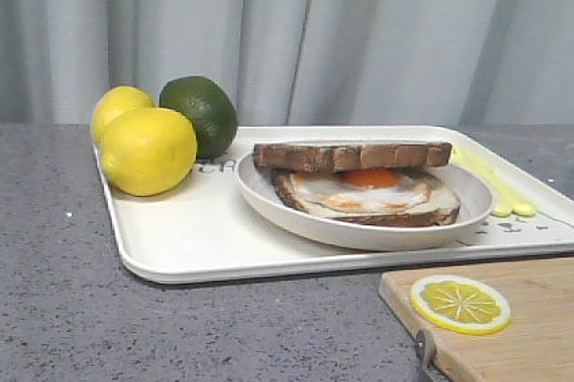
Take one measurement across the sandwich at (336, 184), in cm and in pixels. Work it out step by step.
Actual span ≈ 14.0 cm
Opposite edges: (273, 184), (445, 184)
Span in the image = 445 − 273 = 172 px
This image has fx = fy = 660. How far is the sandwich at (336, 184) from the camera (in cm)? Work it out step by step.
Distance from the camera = focal length × actual span / span in the image = 660 × 14.0 / 172 = 53.7 cm
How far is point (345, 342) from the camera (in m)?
0.377
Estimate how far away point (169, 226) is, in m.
0.475
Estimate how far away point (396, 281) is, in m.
0.409
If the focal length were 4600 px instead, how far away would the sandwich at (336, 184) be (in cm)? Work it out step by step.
Distance from the camera = focal length × actual span / span in the image = 4600 × 14.0 / 172 = 374.4 cm
